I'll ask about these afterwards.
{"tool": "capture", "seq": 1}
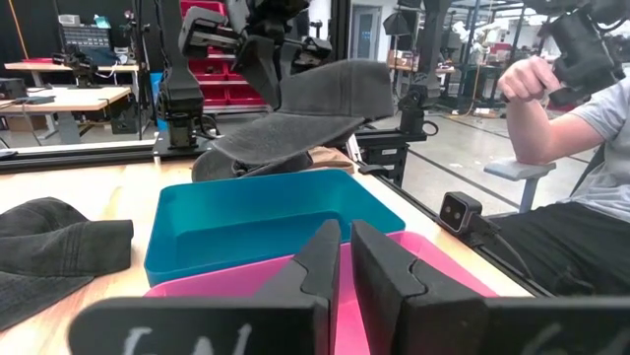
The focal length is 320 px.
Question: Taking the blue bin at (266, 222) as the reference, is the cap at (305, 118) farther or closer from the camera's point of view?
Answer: closer

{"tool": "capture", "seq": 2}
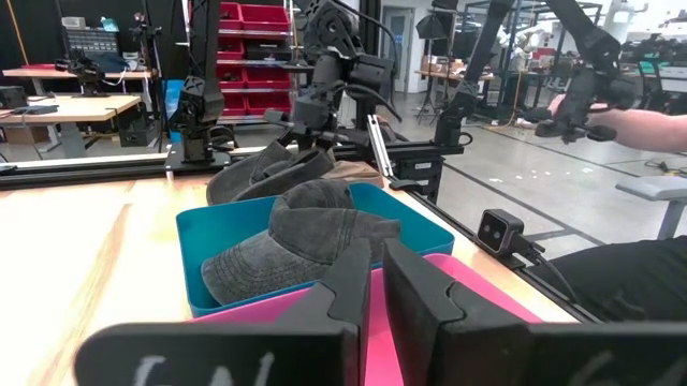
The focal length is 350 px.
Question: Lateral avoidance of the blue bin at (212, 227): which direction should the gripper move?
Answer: right

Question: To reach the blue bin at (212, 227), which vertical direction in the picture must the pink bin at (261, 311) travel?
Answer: up

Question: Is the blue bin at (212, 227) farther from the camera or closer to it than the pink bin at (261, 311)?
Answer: farther

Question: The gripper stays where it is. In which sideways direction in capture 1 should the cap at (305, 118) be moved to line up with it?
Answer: right

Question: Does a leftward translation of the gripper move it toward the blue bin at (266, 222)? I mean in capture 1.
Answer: yes

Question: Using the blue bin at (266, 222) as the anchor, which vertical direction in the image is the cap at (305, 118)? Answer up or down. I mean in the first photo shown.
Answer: up

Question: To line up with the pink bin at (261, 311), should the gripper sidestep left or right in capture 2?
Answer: left

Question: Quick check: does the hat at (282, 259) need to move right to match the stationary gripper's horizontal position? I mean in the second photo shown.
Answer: yes

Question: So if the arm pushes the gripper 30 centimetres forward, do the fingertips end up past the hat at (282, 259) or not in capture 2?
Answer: yes

